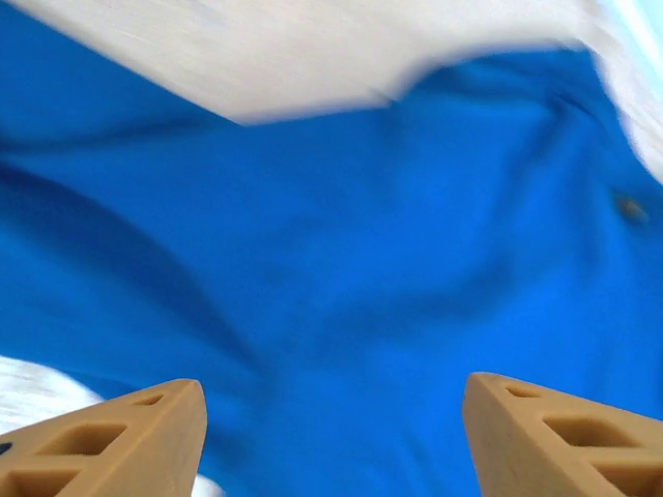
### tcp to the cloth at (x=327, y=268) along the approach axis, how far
0.101 m.

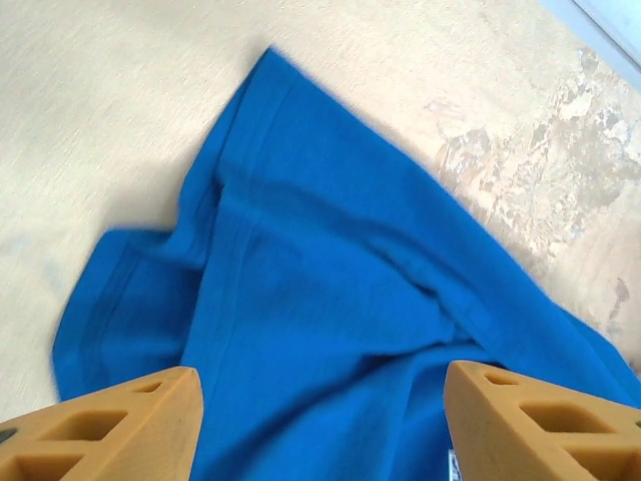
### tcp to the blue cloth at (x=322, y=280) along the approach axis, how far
0.097 m.

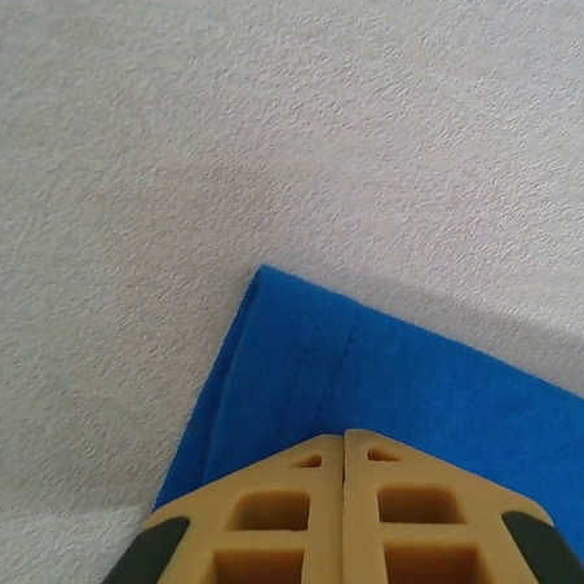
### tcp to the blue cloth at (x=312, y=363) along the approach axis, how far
0.008 m.

